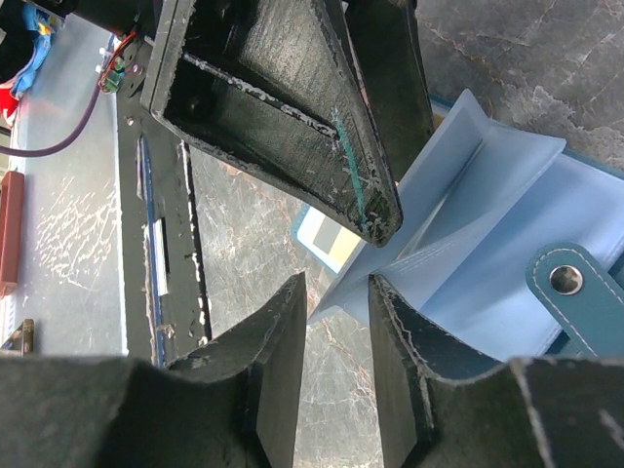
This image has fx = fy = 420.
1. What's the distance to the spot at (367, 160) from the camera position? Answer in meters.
0.122 metres
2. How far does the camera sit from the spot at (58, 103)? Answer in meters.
0.672 metres
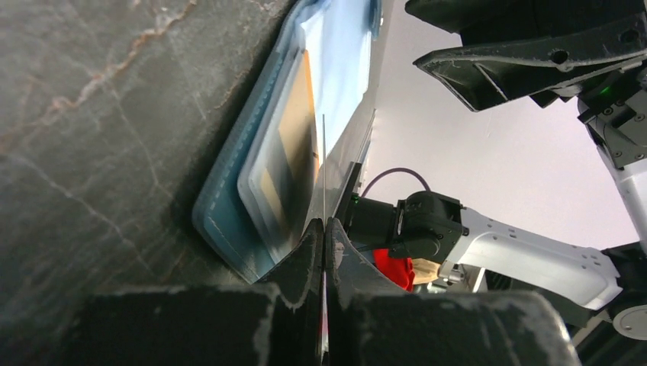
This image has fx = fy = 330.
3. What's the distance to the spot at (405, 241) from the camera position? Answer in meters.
0.402 metres
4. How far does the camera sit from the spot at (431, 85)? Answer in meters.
0.632 metres
